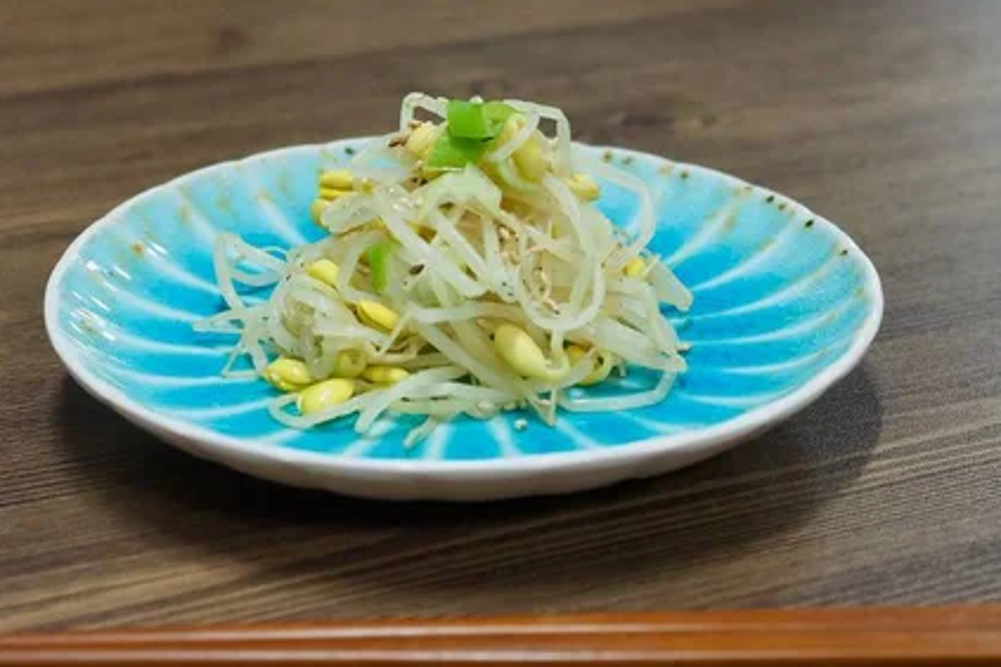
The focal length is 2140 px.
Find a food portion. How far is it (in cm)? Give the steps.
Pixel: (455, 280)
Edge pixels: (199, 327), (654, 256)
Apparent size = sqrt((654 - 199)**2 + (327 - 256)**2) = 461 px
True size ~ 8.7 cm
Distance = focal length * true size / apparent size = 2140 * 8.7 / 461 = 40.4 cm
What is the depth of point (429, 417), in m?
0.390
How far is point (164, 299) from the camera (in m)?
0.428
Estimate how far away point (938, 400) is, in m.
0.419
